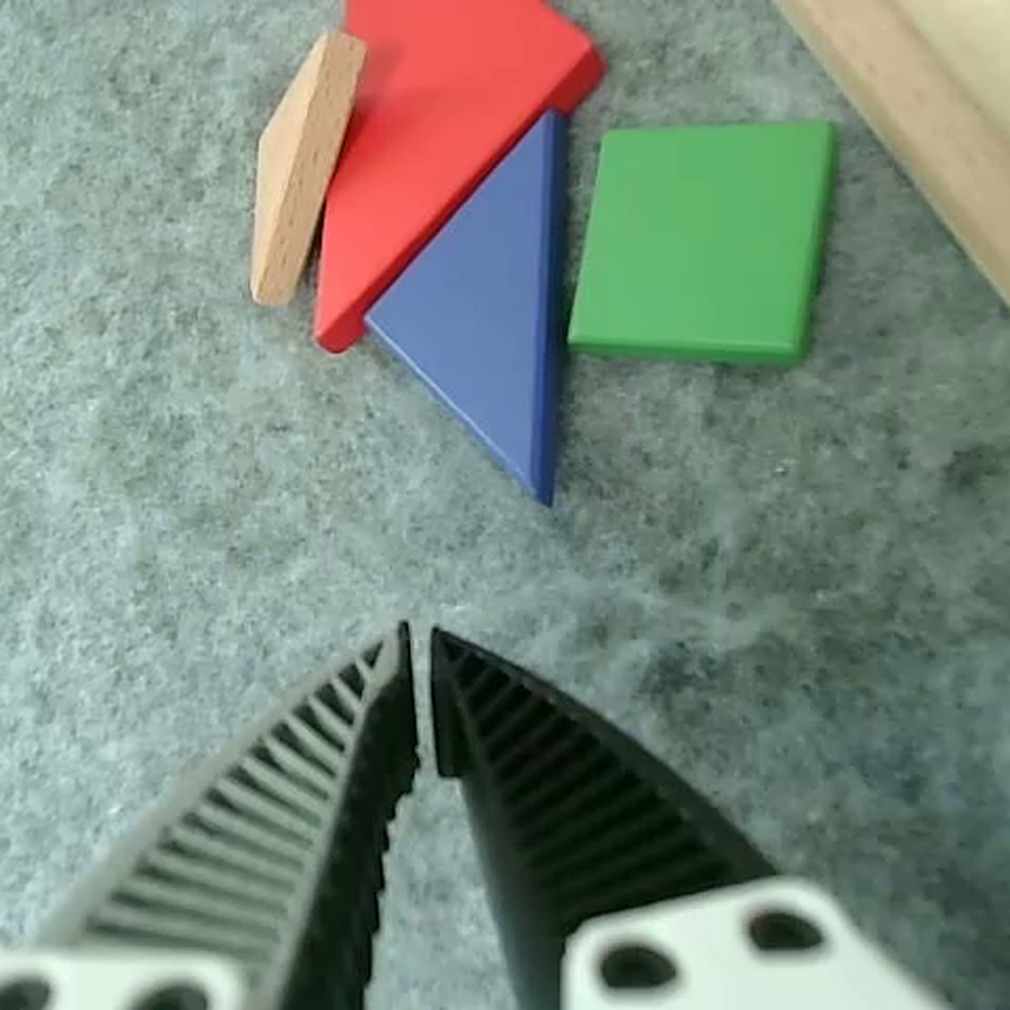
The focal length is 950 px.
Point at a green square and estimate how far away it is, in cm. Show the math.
Position in the image: (705, 230)
Edge pixels: (587, 231), (821, 244)
Apparent size = √((821 − 587)² + (244 − 231)²) = 234 px
True size ≈ 3.5 cm
Depth = focal length × true size / apparent size = 950 × 3.5 / 234 = 14.2 cm
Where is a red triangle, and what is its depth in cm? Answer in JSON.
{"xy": [461, 74], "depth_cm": 16.2}
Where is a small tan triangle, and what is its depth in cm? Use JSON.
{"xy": [304, 135], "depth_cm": 16.0}
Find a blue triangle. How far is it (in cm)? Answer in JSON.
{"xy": [468, 314], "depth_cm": 15.6}
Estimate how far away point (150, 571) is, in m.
0.179
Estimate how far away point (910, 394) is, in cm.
13.6
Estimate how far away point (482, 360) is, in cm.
15.3
